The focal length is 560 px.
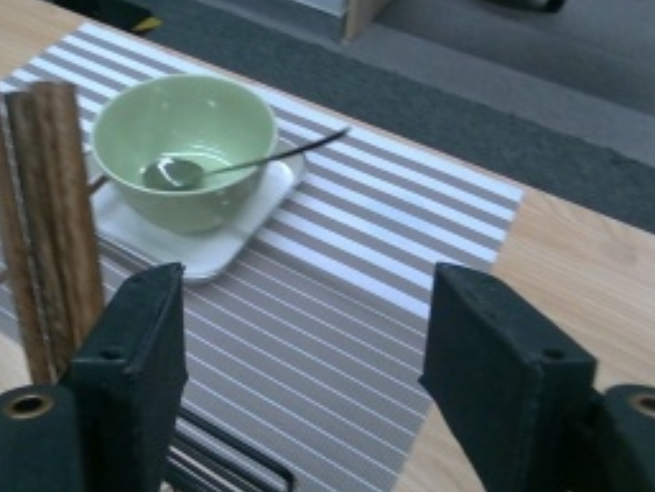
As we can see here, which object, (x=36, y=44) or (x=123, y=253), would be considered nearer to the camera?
(x=123, y=253)

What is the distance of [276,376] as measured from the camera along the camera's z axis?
328 mm

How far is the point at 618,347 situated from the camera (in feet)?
1.209

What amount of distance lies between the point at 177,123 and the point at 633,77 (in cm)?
160.1

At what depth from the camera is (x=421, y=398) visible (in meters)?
0.330

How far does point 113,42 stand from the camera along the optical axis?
0.527 metres

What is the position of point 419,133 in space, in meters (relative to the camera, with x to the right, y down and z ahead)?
(0.221, -0.276, 1.421)

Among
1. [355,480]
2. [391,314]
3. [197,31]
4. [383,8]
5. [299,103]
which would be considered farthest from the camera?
[383,8]

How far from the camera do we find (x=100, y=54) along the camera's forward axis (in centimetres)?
51.3

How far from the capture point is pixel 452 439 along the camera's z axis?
1.039 feet

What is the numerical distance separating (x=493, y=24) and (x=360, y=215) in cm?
156.7

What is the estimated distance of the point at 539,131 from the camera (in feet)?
4.810

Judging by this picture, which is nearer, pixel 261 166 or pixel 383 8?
pixel 261 166

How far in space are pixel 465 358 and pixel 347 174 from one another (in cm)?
35.9

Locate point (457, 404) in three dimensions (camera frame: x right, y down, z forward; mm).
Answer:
(21, 26, 93)

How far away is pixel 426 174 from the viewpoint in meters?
0.450

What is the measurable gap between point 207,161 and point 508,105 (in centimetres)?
127.8

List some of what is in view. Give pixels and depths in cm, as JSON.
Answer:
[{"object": "green bowl", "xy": [187, 144], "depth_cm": 41.8}, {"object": "sticks", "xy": [34, 205], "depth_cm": 15.0}]
